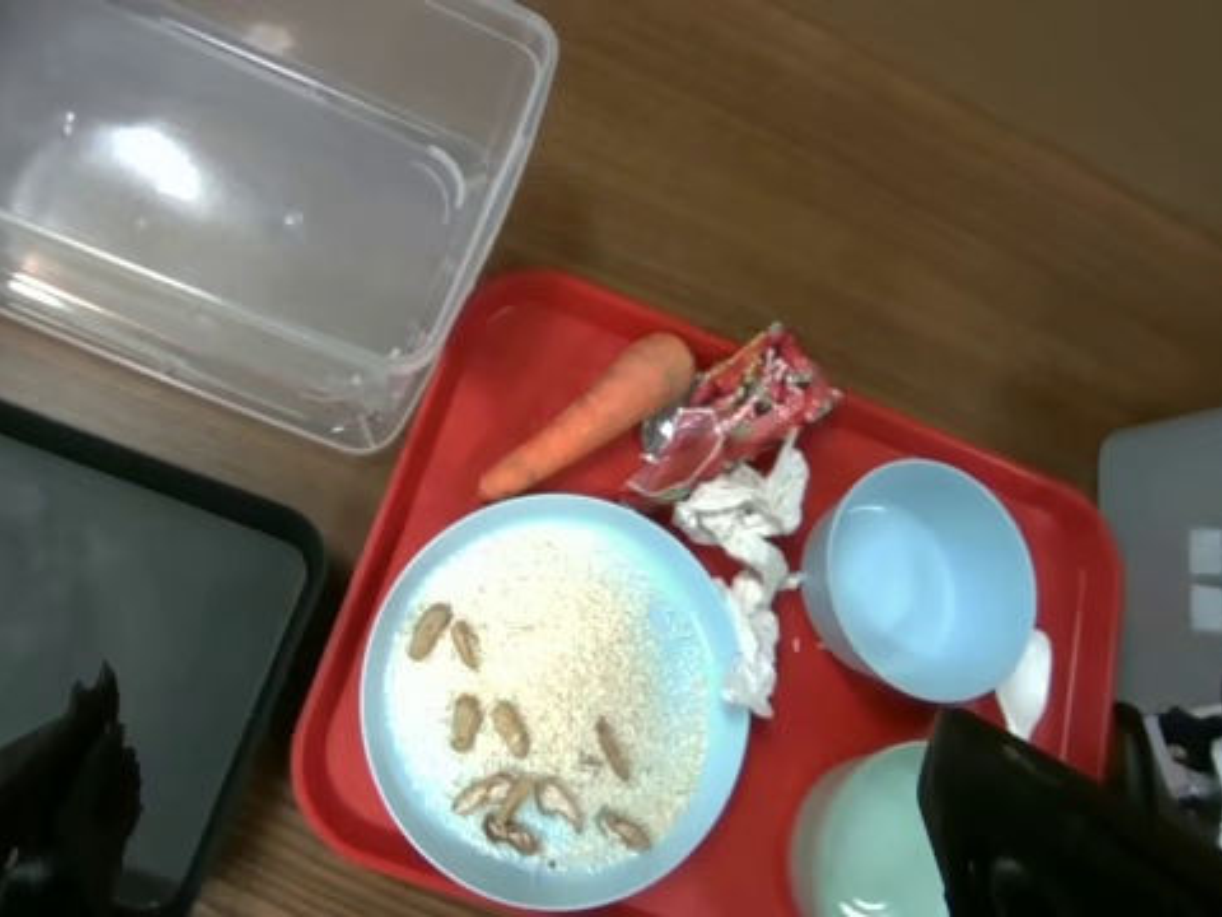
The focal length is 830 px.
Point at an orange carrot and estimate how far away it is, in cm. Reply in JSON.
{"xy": [647, 378], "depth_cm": 41.5}
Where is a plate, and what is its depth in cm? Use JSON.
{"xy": [507, 877], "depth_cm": 36.5}
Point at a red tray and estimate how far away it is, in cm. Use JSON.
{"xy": [540, 332], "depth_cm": 44.5}
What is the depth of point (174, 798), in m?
0.352
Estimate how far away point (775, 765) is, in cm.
41.3
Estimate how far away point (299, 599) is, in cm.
37.9
